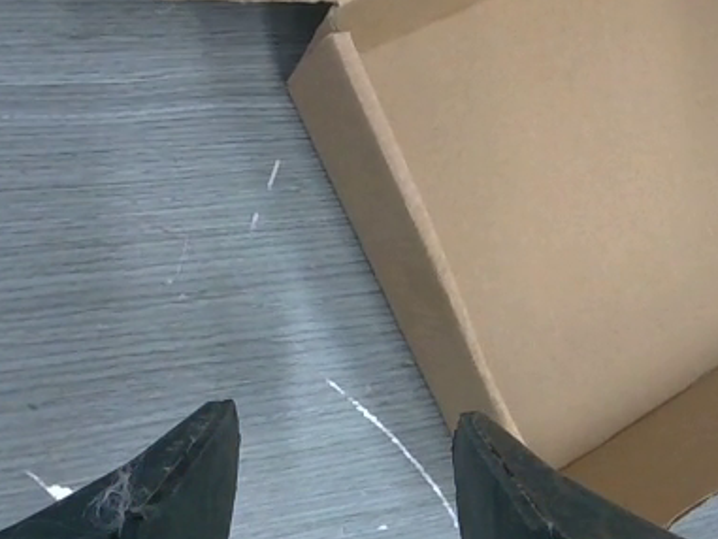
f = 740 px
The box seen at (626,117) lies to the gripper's right.
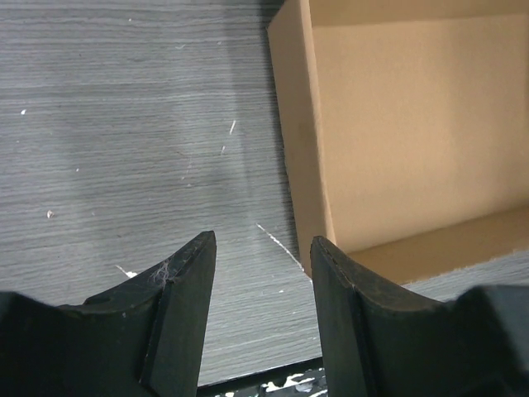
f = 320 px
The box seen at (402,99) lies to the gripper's right.
